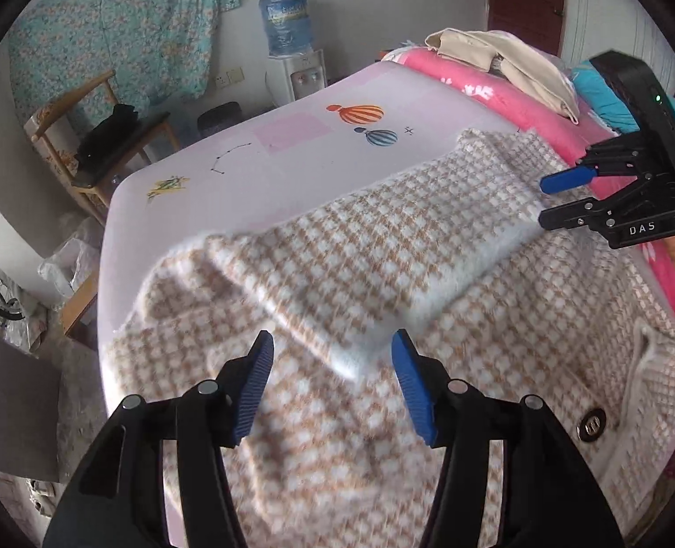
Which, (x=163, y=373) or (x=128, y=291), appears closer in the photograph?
(x=163, y=373)

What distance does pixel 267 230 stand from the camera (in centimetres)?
17.1

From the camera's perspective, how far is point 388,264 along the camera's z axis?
0.159 m

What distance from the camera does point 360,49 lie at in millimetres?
1292

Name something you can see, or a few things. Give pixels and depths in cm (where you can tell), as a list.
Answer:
- water dispenser (297, 72)
- blanket (464, 89): 34.3 cm
- bed (288, 147): 31.3 cm
- coat (376, 297): 14.8 cm
- chair (142, 142): 63.3 cm
- garment (498, 59)

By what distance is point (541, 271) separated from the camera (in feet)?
0.499

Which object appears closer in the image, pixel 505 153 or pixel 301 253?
pixel 301 253

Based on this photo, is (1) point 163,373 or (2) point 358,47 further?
(2) point 358,47

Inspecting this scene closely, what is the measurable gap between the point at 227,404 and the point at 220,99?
1.579 metres

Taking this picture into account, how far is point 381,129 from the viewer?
314 millimetres

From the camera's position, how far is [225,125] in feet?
3.257

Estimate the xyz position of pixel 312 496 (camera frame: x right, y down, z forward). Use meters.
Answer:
(-0.012, 0.111, 0.100)

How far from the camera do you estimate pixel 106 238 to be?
0.890 feet

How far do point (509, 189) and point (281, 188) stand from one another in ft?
0.724

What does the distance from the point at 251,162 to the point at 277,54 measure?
123.7 cm

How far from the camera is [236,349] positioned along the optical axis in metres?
0.148

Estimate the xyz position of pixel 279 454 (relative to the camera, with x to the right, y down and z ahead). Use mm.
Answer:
(-30, 96, 117)

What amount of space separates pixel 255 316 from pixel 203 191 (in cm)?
20.7
